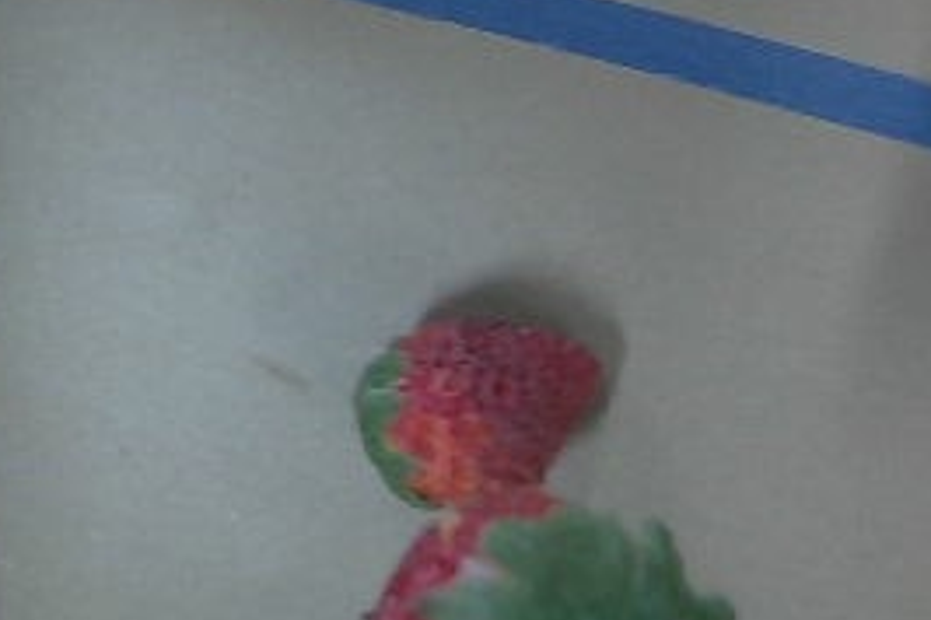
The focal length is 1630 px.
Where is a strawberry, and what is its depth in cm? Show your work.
Position in the image: (474, 404)
Endpoints: (367, 436), (601, 365)
Size in the image = √((601 - 367)² + (436 - 365)²) = 245 px
True size ≈ 4.0 cm
Distance = focal length · true size / size in the image = 1630 · 4.0 / 245 = 26.6 cm
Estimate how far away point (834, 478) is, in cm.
26.7
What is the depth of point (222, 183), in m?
0.276
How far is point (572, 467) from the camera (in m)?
0.276
